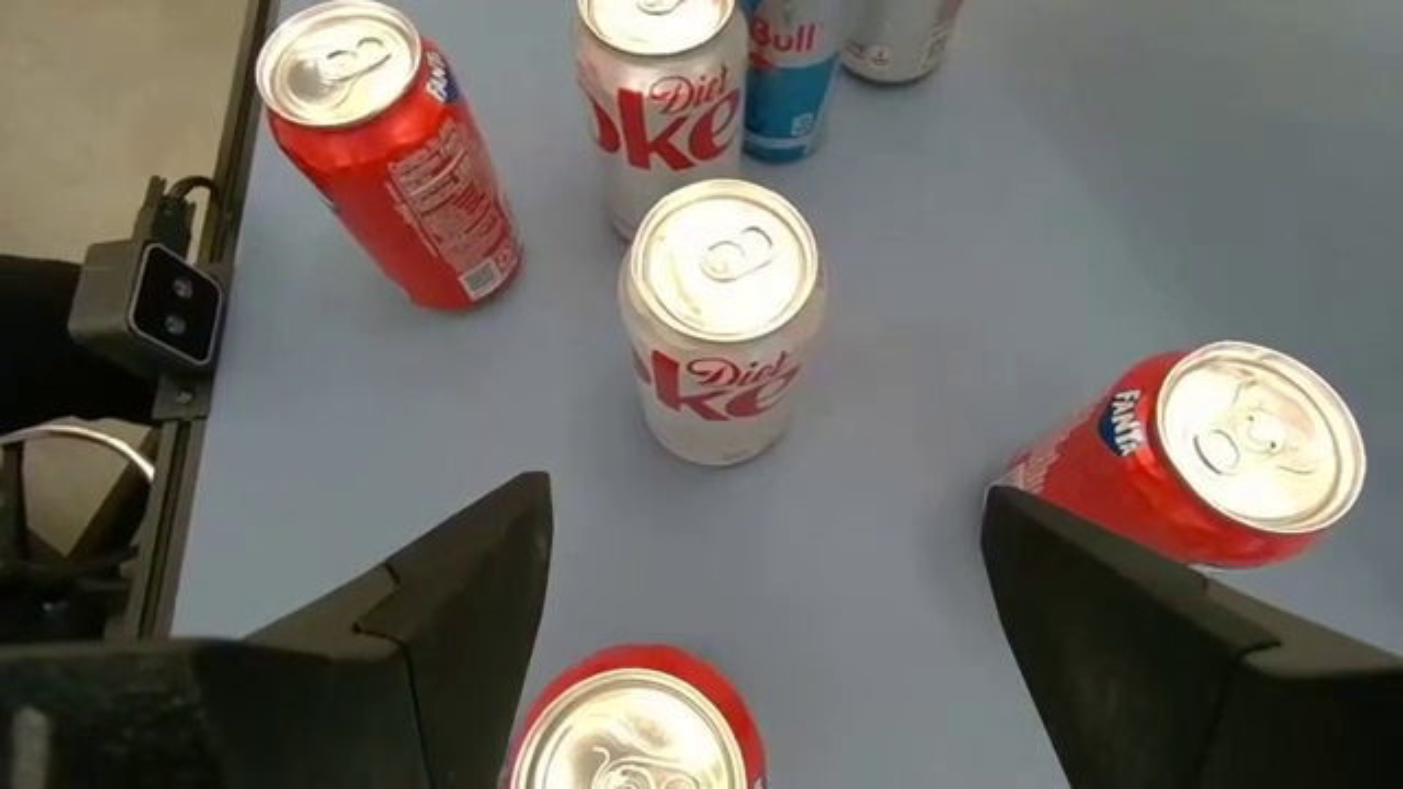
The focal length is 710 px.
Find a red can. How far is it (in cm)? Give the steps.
Pixel: (639, 735)
Edges: (529, 716), (750, 716)
Size in the image = 750 - 529 = 221 px
Real size: about 5.4 cm
Depth = focal length * real size / size in the image = 710 * 5.4 / 221 = 17.3 cm
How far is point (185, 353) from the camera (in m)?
0.303
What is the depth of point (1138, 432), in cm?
19.5
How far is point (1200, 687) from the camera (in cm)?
6.6
